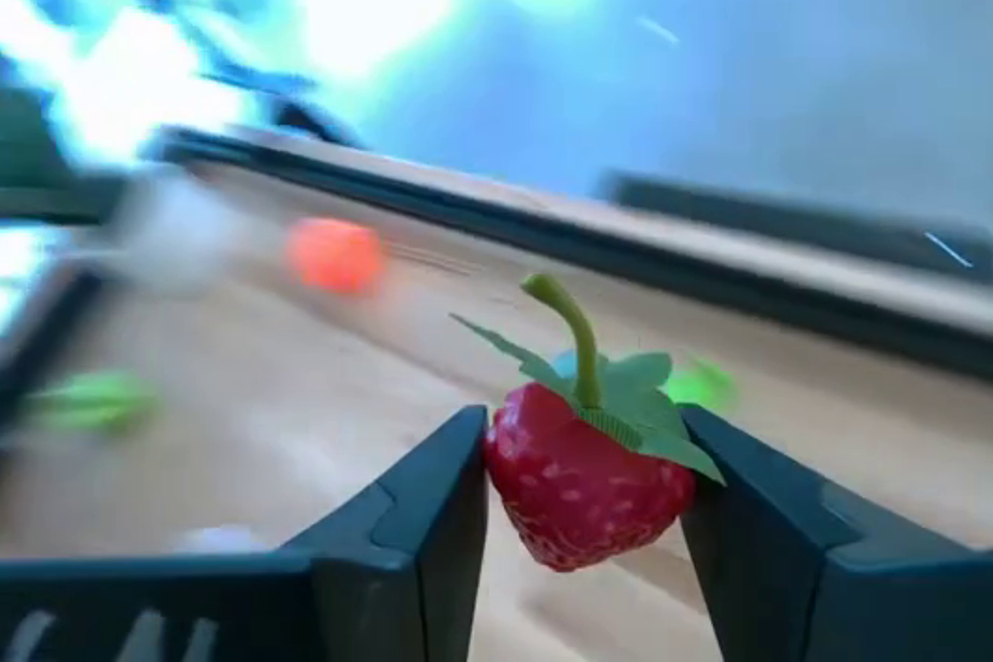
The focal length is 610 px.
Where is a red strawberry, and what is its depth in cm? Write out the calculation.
Pixel: (596, 496)
Opposite edges: (485, 441), (653, 538)
Span in pixels = √((653 − 485)² + (538 − 441)²) = 194 px
Actual span ≈ 2.9 cm
Distance = focal length × actual span / span in pixels = 610 × 2.9 / 194 = 9.1 cm
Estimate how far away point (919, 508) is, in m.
0.26
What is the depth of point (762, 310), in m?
0.31
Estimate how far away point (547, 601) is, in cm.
30.2
